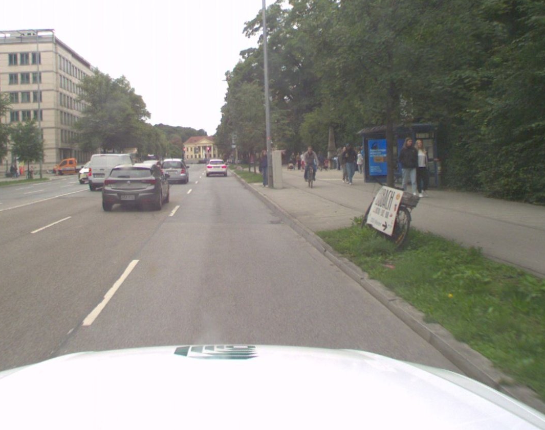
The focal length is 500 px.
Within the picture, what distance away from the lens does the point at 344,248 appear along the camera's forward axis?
8.11 meters

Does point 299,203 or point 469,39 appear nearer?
point 469,39

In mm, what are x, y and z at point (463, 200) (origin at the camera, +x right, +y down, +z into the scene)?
(4771, -426, 13520)

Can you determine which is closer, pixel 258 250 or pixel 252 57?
pixel 258 250

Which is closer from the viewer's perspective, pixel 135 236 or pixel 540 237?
pixel 540 237

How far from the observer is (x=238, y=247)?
859cm

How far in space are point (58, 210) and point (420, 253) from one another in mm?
10977

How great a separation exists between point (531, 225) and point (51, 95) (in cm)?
7855

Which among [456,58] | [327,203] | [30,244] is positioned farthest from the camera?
[327,203]

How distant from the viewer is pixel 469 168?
58.1 ft

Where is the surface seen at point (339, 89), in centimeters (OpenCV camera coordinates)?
(102, -200, 797)

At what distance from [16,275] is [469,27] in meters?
7.06

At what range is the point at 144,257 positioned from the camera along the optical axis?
7.54 meters

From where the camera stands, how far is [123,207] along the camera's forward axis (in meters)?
15.2

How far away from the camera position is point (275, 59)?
195 ft

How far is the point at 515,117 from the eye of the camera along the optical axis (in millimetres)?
13507

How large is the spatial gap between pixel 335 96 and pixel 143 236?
4.50m

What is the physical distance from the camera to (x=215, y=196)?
64.5ft

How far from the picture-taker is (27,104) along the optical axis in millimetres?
73732

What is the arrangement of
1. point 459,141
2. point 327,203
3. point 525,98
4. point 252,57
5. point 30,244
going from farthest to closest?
point 252,57 > point 459,141 > point 327,203 > point 525,98 > point 30,244

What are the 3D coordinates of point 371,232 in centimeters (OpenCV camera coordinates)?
(155, 25, 857)

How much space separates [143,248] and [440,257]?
4.58 meters

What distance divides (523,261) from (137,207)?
11.4 meters
